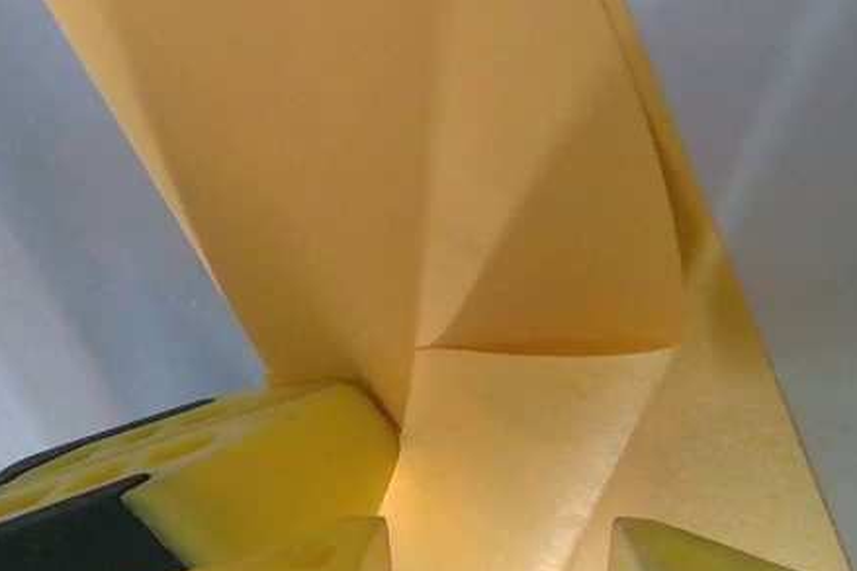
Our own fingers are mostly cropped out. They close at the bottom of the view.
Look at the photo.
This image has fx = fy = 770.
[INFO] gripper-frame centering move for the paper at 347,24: left 1.8 centimeters and up 5.9 centimeters
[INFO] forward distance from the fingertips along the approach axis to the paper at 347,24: 2.4 centimeters
